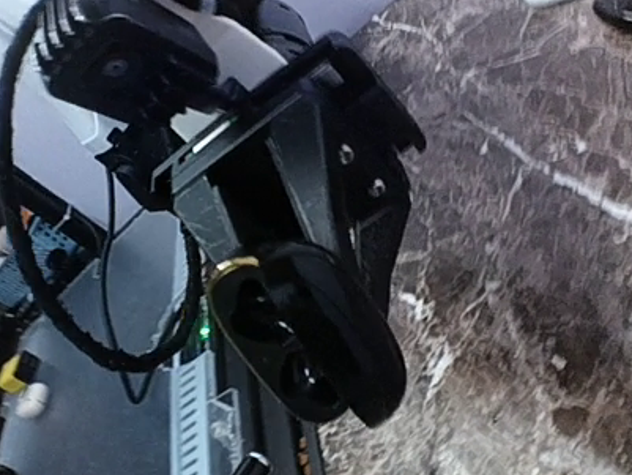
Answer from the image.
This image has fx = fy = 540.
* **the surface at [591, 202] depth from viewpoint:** 27 cm
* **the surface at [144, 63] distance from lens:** 14 cm
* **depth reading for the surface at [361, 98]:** 19 cm
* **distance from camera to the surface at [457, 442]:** 24 cm
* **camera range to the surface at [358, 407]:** 12 cm
